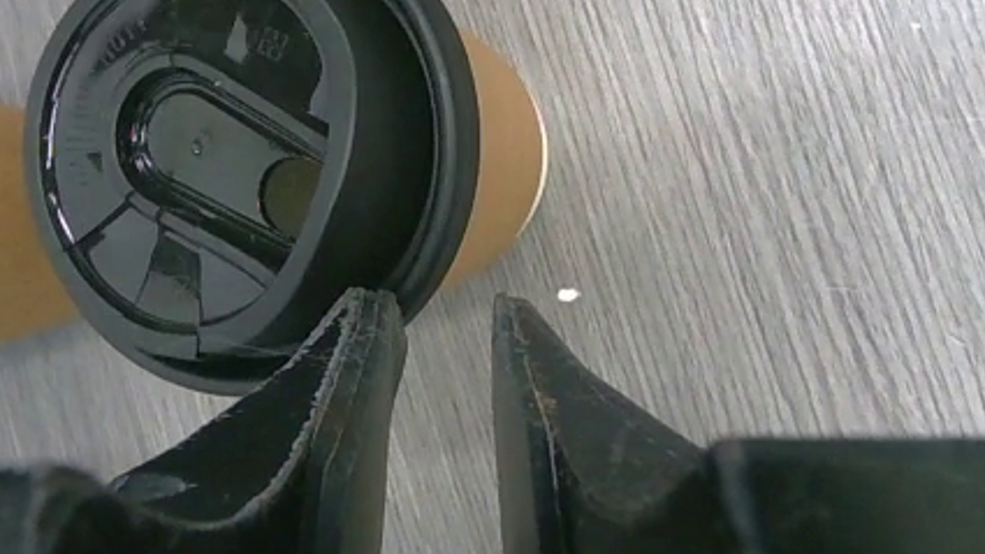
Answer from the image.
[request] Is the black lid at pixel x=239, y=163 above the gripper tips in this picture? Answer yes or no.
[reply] yes
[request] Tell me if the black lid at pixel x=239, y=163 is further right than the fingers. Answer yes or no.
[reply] no
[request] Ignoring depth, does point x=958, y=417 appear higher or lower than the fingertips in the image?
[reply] lower
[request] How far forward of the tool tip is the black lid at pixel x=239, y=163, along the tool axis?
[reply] 0.8 in
